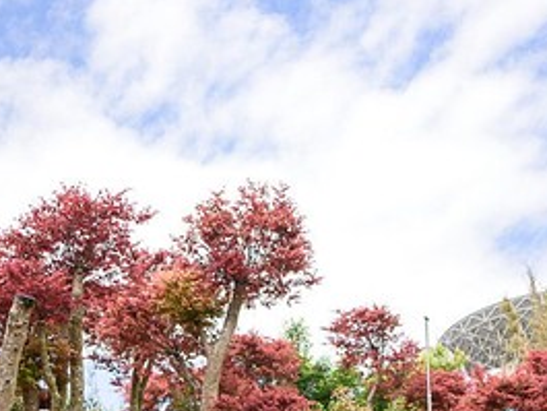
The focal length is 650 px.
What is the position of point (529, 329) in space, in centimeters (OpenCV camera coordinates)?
(797, 386, 1939)

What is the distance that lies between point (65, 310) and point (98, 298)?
92cm

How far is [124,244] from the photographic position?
9.77 meters

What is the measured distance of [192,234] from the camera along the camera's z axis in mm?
10319

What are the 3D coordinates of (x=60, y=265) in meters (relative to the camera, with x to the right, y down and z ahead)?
(-3.07, 0.89, 9.66)

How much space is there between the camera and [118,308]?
32.4 ft

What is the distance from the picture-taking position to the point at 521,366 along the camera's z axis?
11.3 metres

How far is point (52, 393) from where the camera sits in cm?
870

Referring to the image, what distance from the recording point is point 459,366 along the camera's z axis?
18801 millimetres

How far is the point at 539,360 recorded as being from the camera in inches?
438

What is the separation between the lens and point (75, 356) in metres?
9.12

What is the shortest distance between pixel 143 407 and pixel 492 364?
46.8ft

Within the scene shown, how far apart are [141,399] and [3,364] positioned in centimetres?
974

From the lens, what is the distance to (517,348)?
17.2 meters

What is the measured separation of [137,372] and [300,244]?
4985 millimetres

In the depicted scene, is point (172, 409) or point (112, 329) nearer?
point (112, 329)

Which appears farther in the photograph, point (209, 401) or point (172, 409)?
point (172, 409)

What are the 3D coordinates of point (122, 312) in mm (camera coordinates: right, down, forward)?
(-2274, 1653, 9980)

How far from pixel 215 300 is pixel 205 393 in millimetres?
1419

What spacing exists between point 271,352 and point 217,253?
325 centimetres

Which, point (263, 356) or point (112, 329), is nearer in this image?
point (112, 329)
